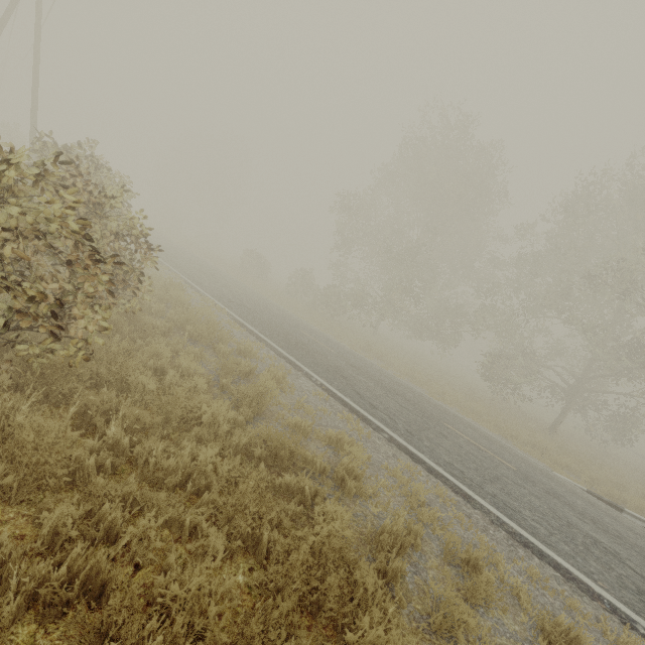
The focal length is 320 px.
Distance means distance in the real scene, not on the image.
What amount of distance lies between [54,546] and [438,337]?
84.4ft

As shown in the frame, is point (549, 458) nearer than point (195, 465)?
No

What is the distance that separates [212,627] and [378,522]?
2.93 metres

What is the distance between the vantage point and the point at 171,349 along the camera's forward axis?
7184mm

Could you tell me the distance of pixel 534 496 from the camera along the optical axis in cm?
779

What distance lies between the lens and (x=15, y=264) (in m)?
4.02

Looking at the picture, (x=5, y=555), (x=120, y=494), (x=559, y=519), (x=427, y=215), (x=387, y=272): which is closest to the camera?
(x=5, y=555)

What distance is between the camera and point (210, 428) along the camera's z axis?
16.1ft

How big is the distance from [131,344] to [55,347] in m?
2.12

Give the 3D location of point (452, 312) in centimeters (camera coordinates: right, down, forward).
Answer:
(942, -70, 2345)

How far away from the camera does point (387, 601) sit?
10.3ft

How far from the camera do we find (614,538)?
7441 mm

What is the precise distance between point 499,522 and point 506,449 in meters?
5.92

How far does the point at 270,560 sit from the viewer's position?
129 inches

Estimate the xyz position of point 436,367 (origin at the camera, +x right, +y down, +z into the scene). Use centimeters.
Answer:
(945, 371, 2666)

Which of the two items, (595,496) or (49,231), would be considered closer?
(49,231)

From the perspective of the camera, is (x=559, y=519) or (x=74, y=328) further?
(x=559, y=519)

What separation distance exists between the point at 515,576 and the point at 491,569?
333 millimetres

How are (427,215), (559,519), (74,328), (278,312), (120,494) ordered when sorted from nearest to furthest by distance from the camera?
(120,494), (74,328), (559,519), (278,312), (427,215)

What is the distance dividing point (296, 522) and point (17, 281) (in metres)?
4.75

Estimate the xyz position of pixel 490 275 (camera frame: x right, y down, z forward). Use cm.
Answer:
(1401, -391, 2692)

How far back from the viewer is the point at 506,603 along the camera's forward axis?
4211mm

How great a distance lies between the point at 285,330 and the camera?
13719 millimetres
